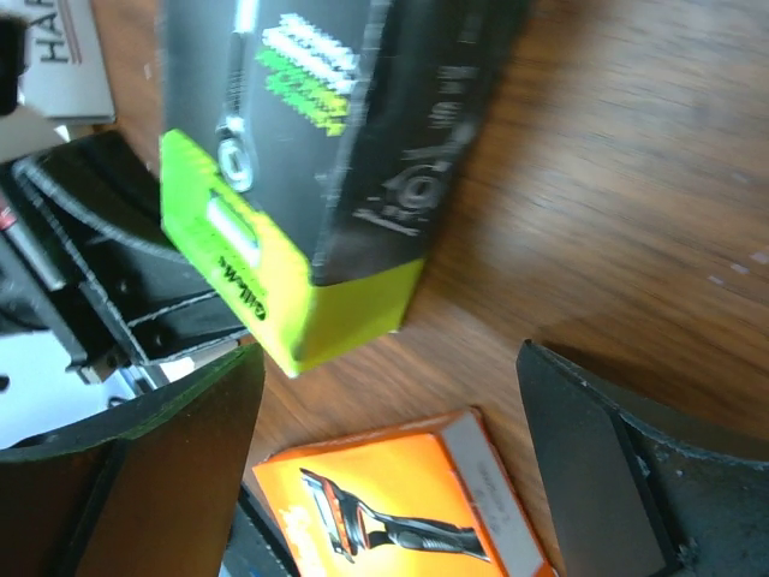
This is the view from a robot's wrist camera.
The straight-line distance between the gripper tips and the orange pack at 415,498 is 6.9 cm.
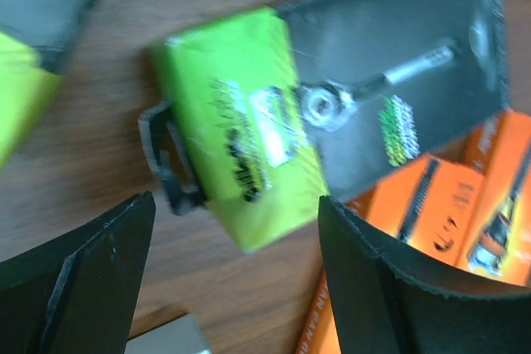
The straight-line distance between the gripper tips and the orange pack at 519,166 is 25.8 cm.
